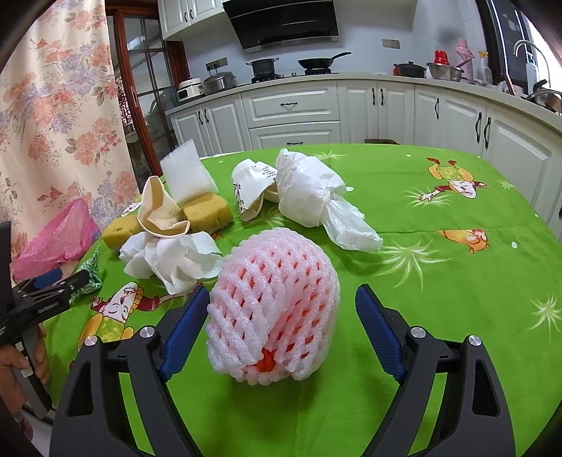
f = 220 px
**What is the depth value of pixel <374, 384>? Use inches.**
about 4.0 in

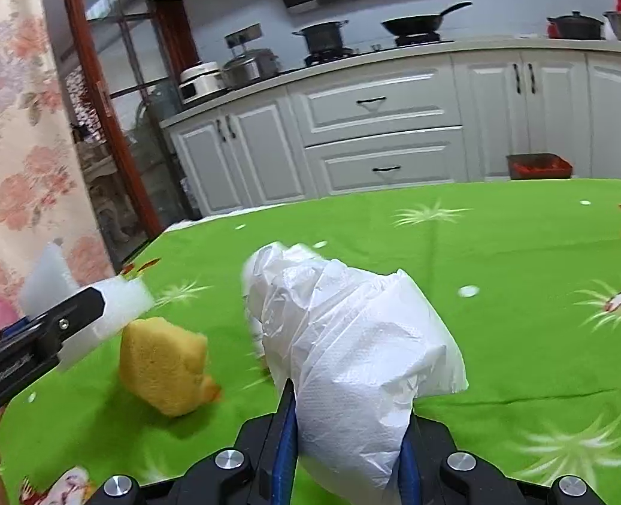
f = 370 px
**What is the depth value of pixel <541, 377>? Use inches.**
about 6.1 in

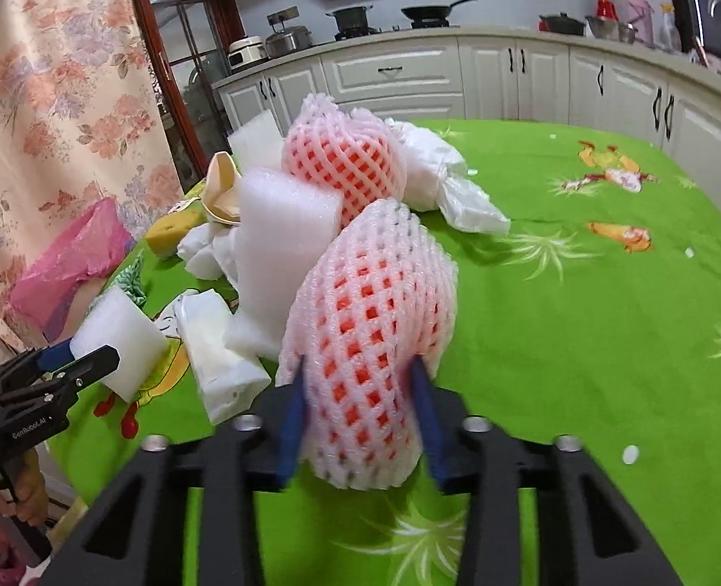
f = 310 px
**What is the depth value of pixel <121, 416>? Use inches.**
about 6.8 in

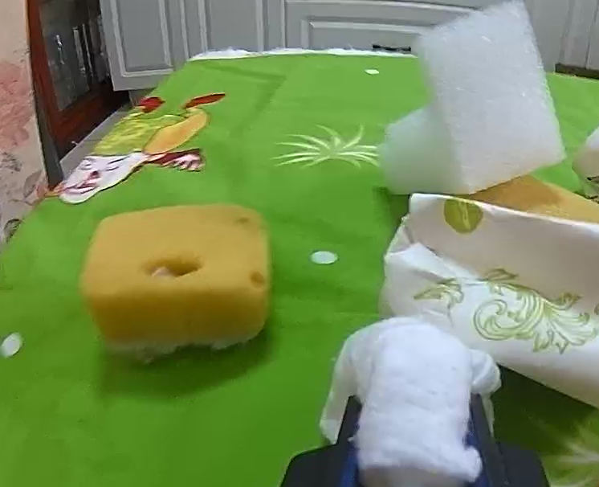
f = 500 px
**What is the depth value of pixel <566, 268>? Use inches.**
about 4.9 in

